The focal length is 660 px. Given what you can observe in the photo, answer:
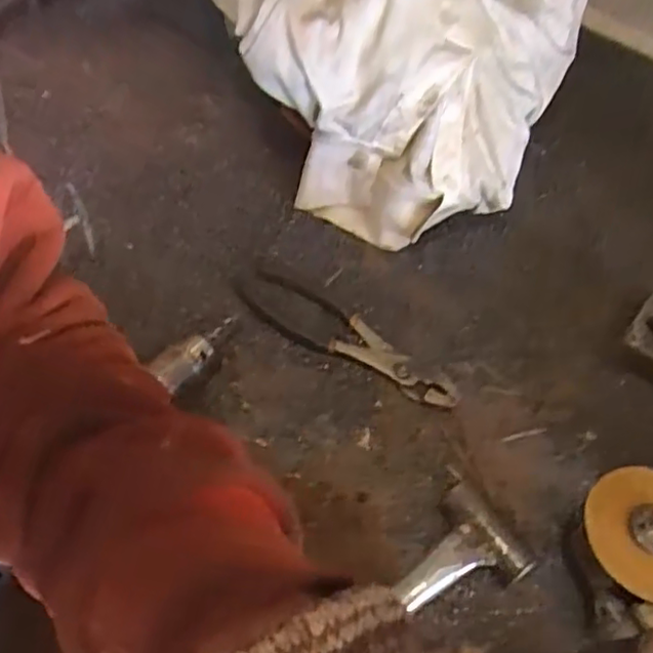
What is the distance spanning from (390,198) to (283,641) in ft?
1.46

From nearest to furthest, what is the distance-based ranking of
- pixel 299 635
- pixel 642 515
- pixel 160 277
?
pixel 299 635 < pixel 642 515 < pixel 160 277

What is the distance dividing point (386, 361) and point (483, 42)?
0.25 metres

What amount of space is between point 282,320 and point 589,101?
414 millimetres

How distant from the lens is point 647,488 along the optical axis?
0.39m

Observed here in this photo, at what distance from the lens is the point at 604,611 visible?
394 mm

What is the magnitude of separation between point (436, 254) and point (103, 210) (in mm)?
294

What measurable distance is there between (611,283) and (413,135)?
207mm

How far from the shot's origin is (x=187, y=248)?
573 millimetres

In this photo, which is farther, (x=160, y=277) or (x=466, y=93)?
(x=160, y=277)

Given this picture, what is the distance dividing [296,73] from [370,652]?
43.1 centimetres

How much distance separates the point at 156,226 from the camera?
22.68 inches

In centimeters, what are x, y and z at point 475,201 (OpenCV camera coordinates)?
(12.4, -10.5, 55.2)

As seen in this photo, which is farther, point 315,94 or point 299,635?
point 315,94

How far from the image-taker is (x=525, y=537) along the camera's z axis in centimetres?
46.4

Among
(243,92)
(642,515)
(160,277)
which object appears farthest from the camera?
(243,92)

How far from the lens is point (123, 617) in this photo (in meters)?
0.20

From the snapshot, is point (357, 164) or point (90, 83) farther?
point (90, 83)

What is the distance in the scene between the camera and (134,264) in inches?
22.06

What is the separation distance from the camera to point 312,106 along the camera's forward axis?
0.53 metres

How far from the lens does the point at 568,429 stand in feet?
1.66

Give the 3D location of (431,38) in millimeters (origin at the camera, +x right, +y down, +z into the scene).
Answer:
(77, -211, 486)

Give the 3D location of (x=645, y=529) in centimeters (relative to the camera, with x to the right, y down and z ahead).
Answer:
(18.3, 11.7, 37.7)
